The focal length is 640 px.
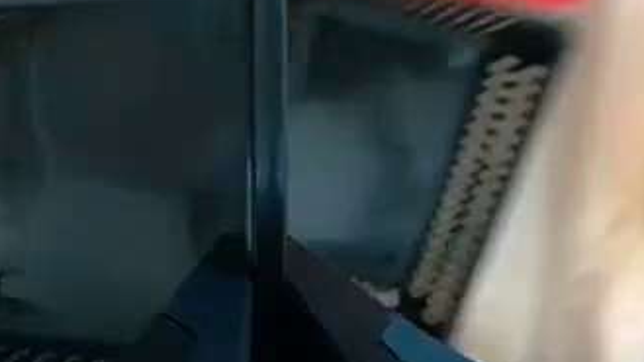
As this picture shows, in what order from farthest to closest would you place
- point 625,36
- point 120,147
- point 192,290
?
point 625,36, point 120,147, point 192,290

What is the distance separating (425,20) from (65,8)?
0.525 feet

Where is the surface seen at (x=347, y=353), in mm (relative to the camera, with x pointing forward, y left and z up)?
(69, -2, -18)

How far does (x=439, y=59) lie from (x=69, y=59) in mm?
185

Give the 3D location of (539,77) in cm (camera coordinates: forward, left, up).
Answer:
(26.8, -8.4, 4.1)

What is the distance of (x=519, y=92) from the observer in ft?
0.920

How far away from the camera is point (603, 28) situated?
0.296 metres

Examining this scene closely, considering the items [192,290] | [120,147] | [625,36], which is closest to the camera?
[192,290]

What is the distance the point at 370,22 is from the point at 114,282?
173 millimetres

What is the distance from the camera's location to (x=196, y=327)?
0.070 metres

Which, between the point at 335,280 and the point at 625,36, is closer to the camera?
the point at 335,280

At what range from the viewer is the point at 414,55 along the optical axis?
30.1cm

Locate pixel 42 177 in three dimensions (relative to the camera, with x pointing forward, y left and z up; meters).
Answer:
(0.168, 0.078, 0.001)

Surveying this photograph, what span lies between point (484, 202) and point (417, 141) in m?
0.042

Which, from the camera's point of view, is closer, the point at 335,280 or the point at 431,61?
the point at 335,280

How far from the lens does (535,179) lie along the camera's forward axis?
31.8 centimetres

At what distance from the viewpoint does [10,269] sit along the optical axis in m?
0.173

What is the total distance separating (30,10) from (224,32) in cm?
5.6

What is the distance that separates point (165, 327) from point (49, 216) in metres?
0.116

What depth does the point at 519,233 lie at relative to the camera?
0.326m

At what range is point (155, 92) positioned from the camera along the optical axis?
161 mm

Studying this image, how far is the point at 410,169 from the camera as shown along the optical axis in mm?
318

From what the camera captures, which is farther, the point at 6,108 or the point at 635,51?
the point at 635,51
